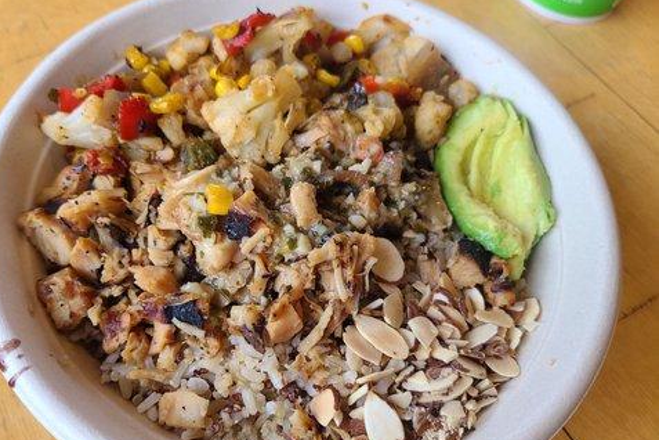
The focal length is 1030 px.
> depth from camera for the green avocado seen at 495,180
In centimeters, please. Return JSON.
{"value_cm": 36.3}
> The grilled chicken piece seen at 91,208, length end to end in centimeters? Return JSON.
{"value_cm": 2.3}
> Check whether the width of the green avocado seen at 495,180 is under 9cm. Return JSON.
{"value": true}
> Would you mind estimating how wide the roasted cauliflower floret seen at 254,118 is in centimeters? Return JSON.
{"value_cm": 3.2}
